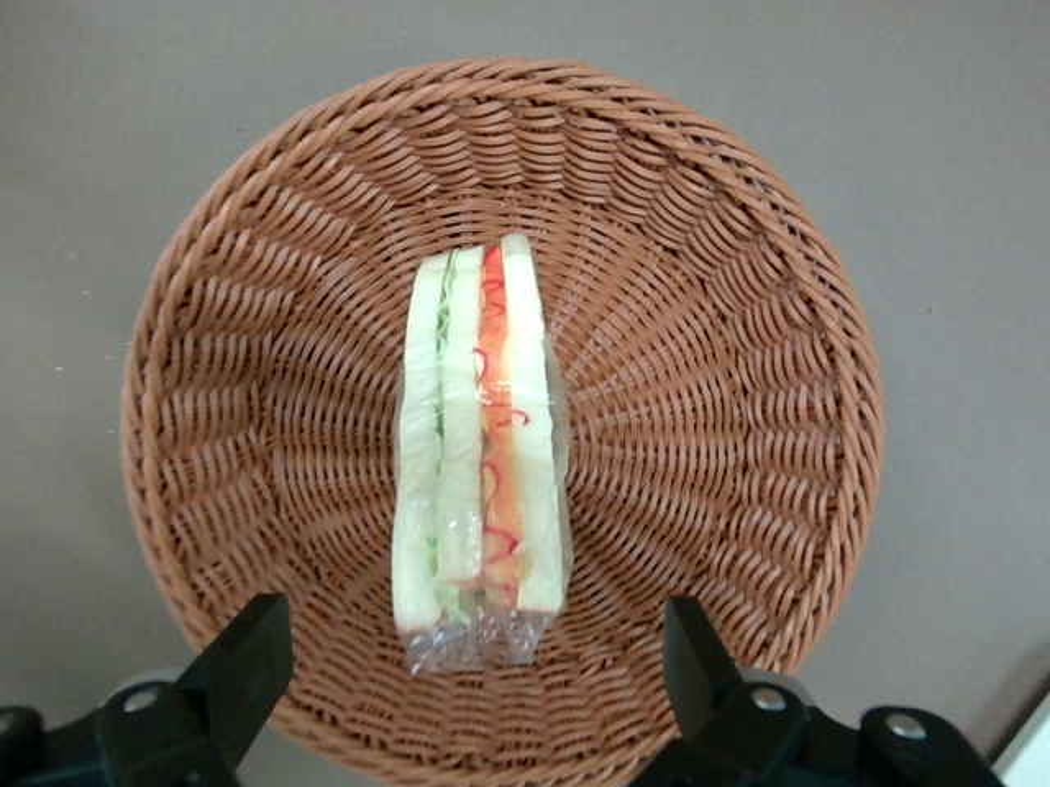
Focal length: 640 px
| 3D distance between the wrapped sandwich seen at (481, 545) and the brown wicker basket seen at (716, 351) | 151 mm |
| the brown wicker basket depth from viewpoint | 279 mm |
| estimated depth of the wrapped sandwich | 179 mm |
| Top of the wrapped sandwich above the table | 132 mm |
